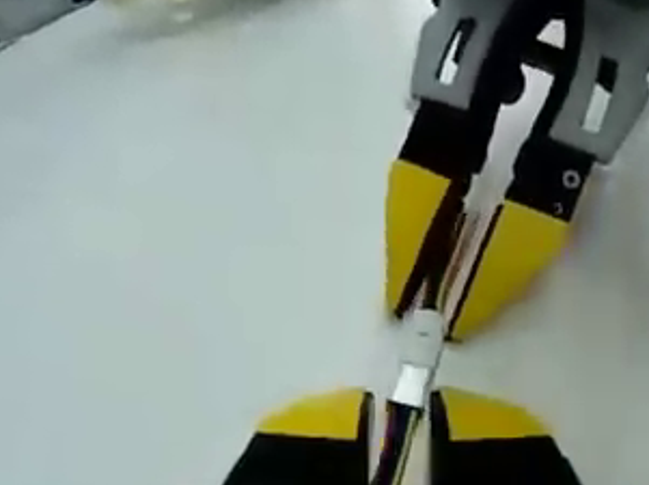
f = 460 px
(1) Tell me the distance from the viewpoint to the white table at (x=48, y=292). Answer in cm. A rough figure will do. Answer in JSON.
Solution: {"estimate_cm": 19}
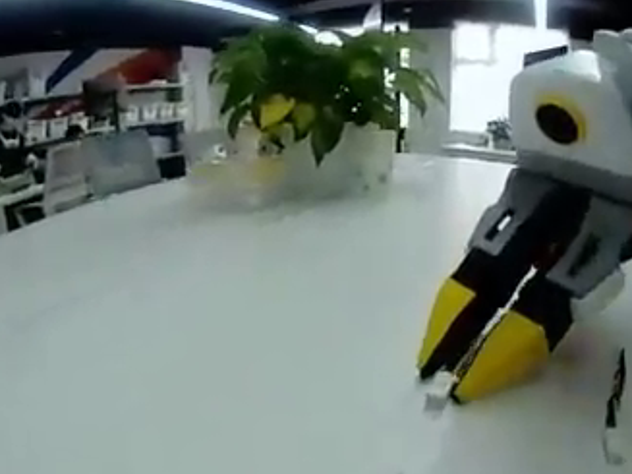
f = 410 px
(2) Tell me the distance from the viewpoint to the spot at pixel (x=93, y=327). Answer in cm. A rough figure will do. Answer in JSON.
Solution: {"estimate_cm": 26}
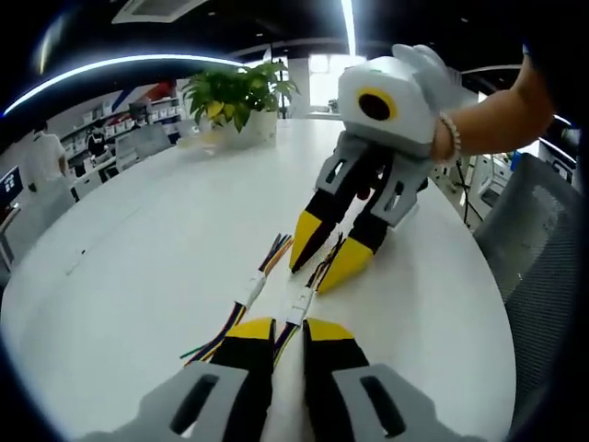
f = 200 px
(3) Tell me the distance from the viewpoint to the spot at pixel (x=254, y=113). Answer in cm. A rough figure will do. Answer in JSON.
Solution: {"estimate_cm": 52}
